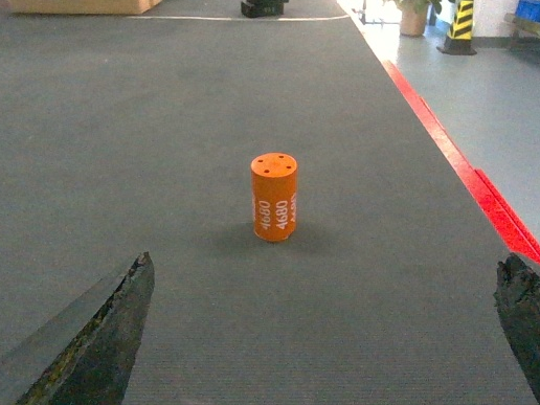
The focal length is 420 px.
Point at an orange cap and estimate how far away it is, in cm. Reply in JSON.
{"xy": [274, 197], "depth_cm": 39.8}
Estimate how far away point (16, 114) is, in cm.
70.1
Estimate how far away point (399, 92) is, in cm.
81.6
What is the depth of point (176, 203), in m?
0.484
